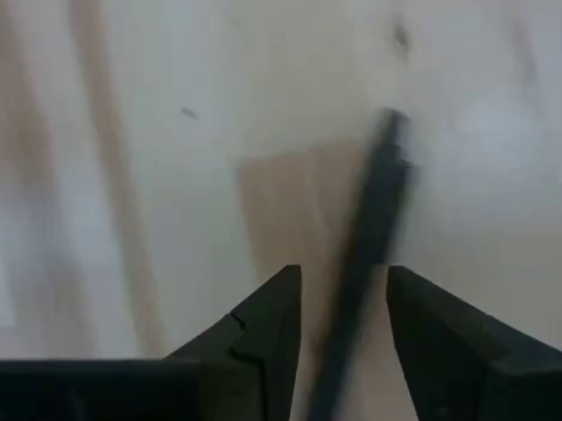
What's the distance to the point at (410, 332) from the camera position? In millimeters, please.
About 85 millimeters
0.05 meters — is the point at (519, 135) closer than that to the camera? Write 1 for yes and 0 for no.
0
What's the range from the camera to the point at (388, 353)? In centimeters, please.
About 11.4 centimeters
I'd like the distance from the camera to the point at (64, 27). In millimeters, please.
About 131 millimeters
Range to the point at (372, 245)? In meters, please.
About 0.115 meters
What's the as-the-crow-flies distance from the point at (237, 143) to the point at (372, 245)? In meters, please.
About 0.051 meters
